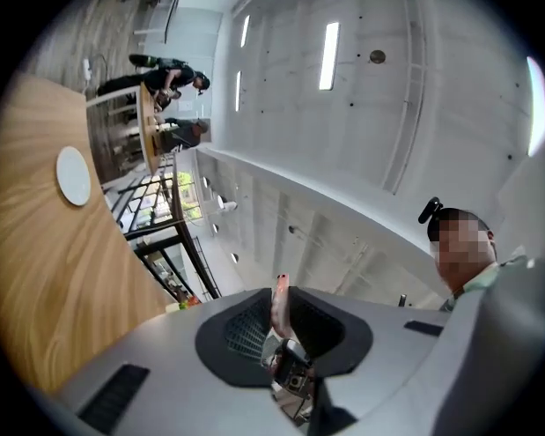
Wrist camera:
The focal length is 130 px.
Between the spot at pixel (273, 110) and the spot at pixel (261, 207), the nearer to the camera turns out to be the spot at pixel (273, 110).
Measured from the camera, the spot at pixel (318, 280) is 3.65 m away.
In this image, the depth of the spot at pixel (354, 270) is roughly 2.48 m.
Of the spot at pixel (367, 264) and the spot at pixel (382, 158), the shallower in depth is the spot at pixel (382, 158).
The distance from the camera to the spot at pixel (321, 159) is 2.68 m.
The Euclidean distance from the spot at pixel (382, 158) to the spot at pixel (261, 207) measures 4.30 m.
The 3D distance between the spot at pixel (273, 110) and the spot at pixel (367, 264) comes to 4.65 m.
